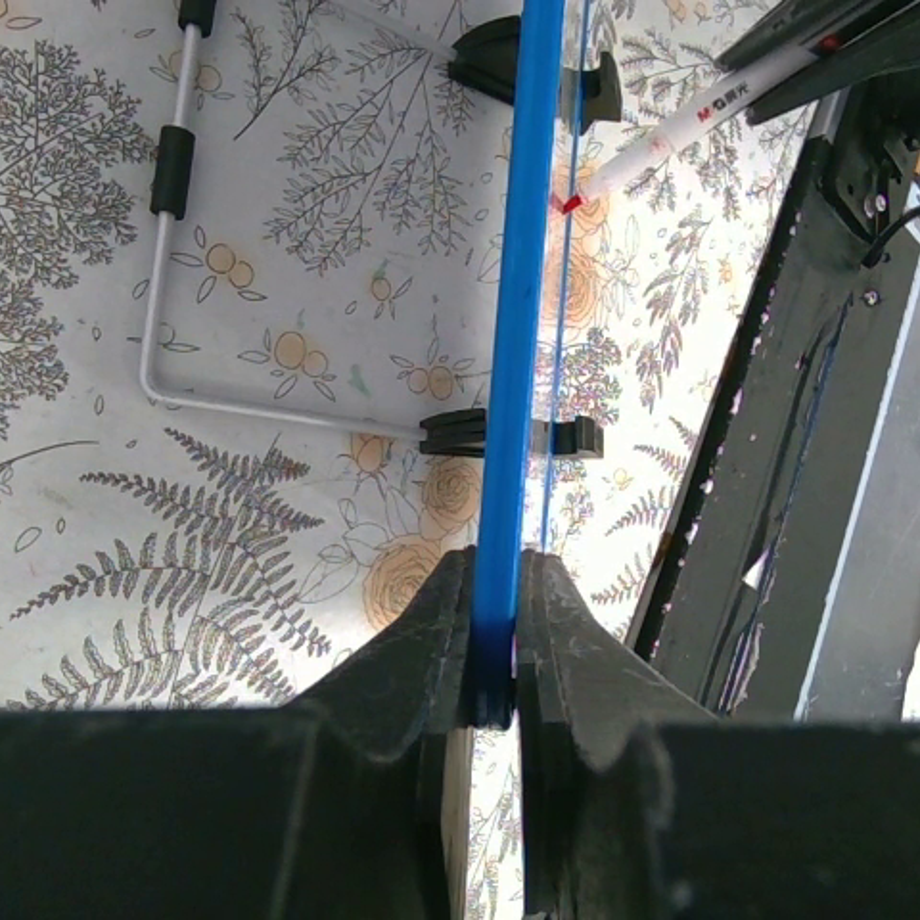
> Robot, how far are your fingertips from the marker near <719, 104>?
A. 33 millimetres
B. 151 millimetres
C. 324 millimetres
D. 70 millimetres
B.
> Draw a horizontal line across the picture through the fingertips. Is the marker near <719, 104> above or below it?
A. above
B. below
A.
